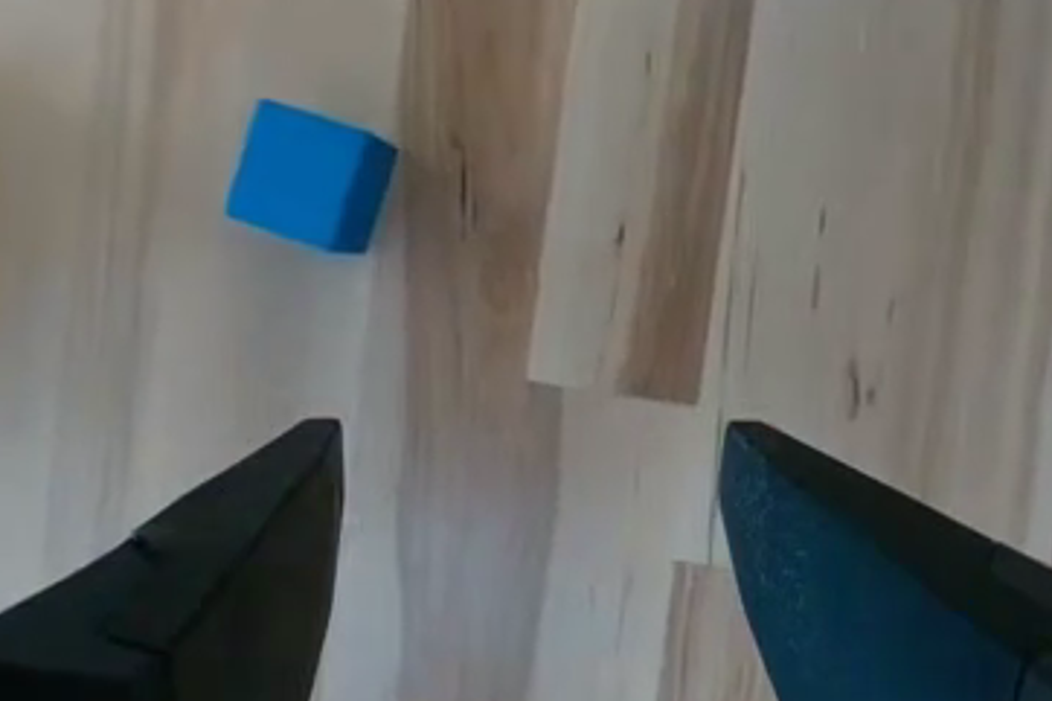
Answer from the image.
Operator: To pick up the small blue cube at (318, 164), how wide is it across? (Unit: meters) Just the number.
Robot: 0.036
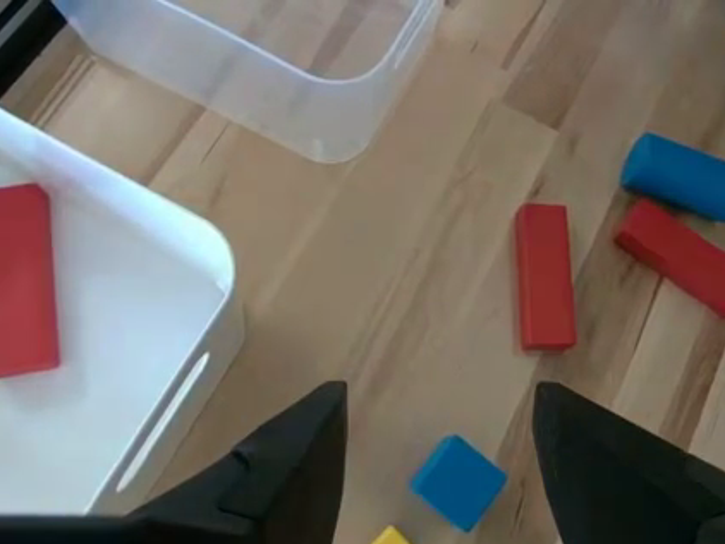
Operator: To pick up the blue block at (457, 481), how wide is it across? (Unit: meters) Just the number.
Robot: 0.032
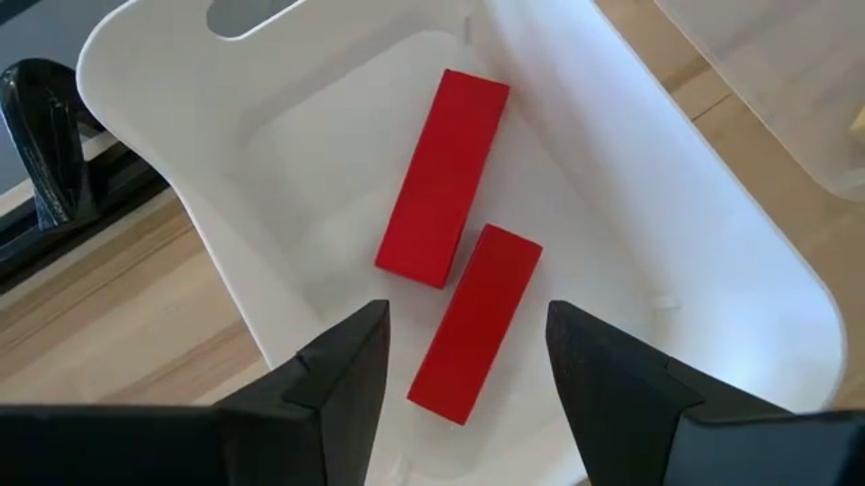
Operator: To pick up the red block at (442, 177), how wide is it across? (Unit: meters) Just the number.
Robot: 0.030
